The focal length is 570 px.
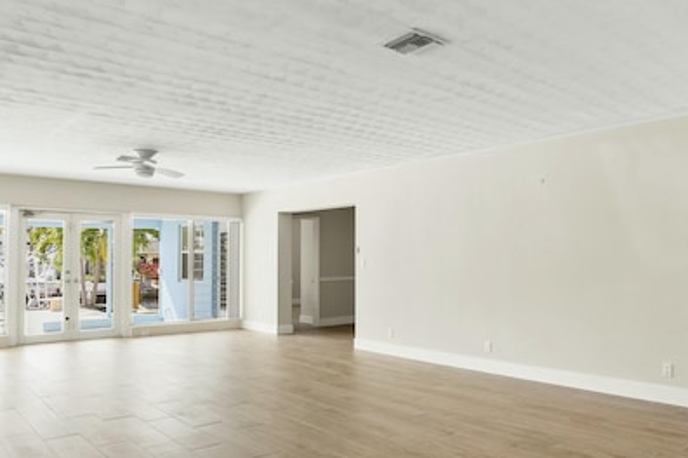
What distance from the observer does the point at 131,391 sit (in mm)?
5962

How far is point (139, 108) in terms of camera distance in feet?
16.5

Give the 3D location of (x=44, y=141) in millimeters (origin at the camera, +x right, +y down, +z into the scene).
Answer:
(-3187, -940, 6518)

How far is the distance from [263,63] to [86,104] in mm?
1959

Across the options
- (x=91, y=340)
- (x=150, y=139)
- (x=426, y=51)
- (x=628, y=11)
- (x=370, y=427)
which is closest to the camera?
(x=628, y=11)

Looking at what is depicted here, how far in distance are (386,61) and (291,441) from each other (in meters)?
2.75

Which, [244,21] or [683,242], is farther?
[683,242]

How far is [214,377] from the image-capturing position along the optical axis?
6565mm

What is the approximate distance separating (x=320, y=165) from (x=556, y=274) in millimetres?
3536

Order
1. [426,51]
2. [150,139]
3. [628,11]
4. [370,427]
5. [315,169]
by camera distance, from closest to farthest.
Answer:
[628,11], [426,51], [370,427], [150,139], [315,169]

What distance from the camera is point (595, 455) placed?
363cm

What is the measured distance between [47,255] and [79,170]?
2992 millimetres

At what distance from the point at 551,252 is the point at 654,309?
1.21 m

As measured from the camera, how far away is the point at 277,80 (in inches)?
166

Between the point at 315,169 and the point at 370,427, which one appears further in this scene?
the point at 315,169

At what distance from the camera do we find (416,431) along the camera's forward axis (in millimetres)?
4318

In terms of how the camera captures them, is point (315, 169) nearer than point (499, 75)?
No

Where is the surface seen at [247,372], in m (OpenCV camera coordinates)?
(-1.11, 1.69, 6.84)

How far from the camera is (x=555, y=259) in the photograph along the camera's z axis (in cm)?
583

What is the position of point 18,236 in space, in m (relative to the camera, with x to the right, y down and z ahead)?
(-4.88, 0.13, 9.19)

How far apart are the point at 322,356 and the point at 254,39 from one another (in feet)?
17.3

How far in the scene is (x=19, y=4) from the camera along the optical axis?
308 centimetres

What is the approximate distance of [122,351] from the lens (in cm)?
859
